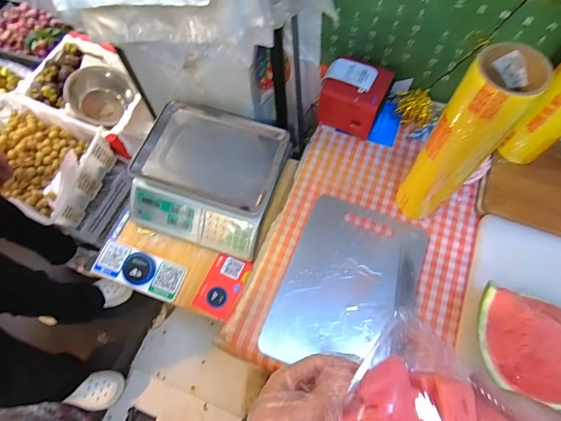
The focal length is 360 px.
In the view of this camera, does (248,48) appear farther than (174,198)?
No

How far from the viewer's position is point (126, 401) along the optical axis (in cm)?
138.3

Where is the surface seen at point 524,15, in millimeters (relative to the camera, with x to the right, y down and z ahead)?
(418, -334, 617)

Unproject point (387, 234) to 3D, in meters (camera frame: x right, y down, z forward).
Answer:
(0.219, 0.049, 0.737)

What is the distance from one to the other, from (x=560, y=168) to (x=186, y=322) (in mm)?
1393

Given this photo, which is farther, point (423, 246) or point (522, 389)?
point (423, 246)

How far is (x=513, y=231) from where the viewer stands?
68.8 centimetres

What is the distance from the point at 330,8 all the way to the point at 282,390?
704mm

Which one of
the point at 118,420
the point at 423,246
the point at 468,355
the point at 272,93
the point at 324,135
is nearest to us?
the point at 468,355

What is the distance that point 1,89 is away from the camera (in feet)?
5.215

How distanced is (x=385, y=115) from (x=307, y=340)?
1.789ft

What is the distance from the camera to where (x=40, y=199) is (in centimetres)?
127.6

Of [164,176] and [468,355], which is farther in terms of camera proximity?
[164,176]

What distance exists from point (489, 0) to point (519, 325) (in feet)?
1.754

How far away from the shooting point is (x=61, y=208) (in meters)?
1.190

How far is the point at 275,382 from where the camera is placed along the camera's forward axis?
13.71 inches

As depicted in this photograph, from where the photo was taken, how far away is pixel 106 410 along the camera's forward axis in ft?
4.375

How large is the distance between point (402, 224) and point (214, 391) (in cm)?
104.9

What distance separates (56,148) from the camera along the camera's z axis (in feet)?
4.431

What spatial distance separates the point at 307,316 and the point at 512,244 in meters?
0.410

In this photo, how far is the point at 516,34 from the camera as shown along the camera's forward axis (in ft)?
2.106

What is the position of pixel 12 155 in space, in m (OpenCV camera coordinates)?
(-0.951, -0.194, 1.278)

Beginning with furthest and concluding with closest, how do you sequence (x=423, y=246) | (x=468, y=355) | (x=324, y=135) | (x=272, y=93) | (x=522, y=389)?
1. (x=272, y=93)
2. (x=324, y=135)
3. (x=423, y=246)
4. (x=468, y=355)
5. (x=522, y=389)
